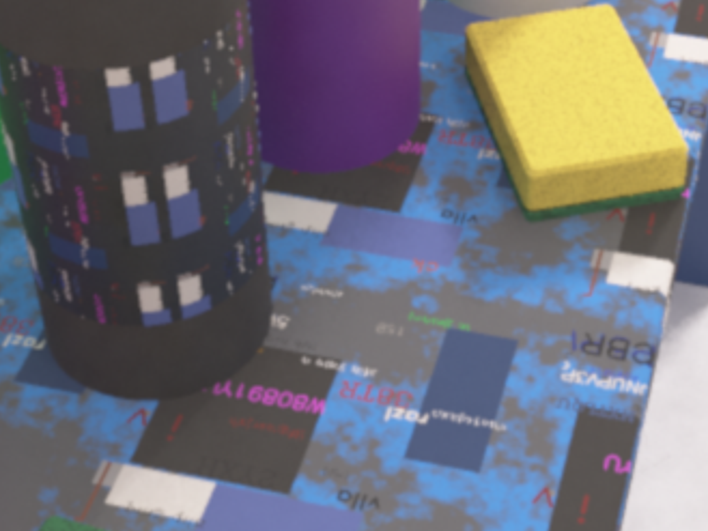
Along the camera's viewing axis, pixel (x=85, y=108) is 57cm out.
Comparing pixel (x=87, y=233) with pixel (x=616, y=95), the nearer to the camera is pixel (x=87, y=233).
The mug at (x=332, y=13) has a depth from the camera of 70cm.
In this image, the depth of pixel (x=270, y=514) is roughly 63cm.
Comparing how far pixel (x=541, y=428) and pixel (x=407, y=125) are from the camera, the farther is pixel (x=407, y=125).
